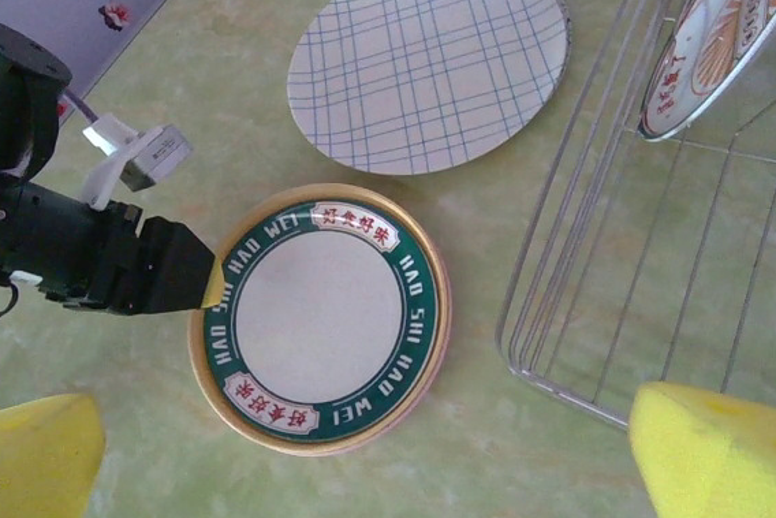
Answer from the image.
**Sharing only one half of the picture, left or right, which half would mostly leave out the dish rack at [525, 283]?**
Left.

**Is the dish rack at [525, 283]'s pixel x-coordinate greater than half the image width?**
Yes.

